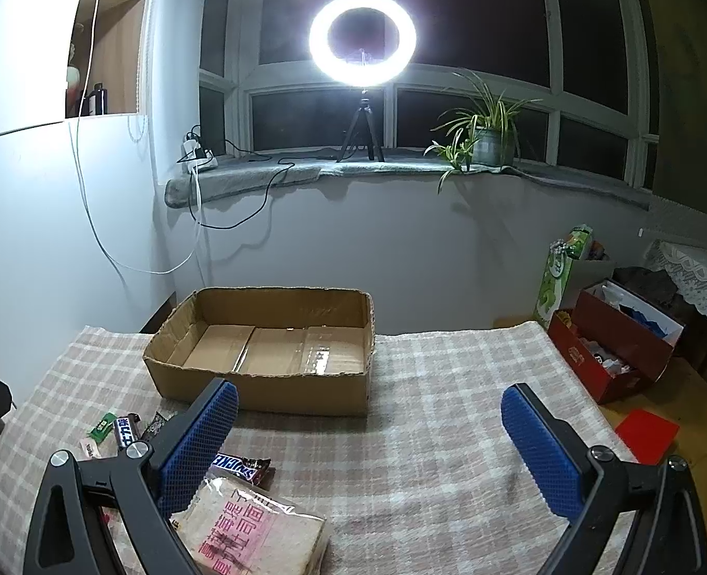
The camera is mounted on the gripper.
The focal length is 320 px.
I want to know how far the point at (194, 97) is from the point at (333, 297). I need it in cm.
Roughly 91.8 cm
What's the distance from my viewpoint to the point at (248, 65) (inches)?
Roughly 46.1 in
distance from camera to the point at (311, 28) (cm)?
Roughly 60.1 cm
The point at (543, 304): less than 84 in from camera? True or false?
True
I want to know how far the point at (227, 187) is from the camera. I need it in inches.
Roughly 28.8 in
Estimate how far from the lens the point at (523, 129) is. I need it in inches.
Roughly 53.3 in
